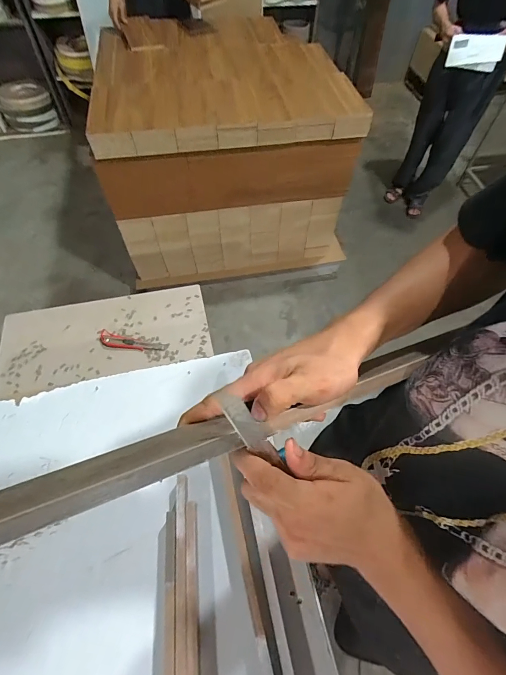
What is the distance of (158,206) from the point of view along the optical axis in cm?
143.0

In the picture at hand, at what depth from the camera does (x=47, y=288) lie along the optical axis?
1.81 metres

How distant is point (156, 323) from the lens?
102.3 centimetres

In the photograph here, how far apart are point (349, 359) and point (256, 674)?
55.0 cm

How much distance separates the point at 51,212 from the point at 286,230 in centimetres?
138.4

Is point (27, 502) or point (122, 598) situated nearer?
point (27, 502)

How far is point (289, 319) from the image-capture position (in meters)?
1.86

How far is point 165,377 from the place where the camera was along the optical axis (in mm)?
794

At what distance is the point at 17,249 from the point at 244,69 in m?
1.42

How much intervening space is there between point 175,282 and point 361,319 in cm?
159.9

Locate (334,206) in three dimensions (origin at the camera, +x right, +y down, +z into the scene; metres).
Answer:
(0.403, -0.648, 1.695)

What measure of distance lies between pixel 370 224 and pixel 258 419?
2.32 metres

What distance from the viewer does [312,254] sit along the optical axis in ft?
6.23

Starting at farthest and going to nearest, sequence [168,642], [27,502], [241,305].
[241,305]
[168,642]
[27,502]

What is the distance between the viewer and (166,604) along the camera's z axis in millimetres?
553

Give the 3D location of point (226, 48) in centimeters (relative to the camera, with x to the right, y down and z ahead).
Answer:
(-10.6, -114.1, 135.2)

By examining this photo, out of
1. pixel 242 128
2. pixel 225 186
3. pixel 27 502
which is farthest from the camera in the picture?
pixel 225 186

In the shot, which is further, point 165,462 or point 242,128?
point 242,128

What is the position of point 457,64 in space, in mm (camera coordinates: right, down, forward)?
(937, -1247, 1566)

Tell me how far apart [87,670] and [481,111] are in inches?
114.90

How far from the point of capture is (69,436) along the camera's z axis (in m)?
0.72

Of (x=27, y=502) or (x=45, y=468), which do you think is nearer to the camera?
(x=27, y=502)

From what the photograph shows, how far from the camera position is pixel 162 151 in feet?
3.97
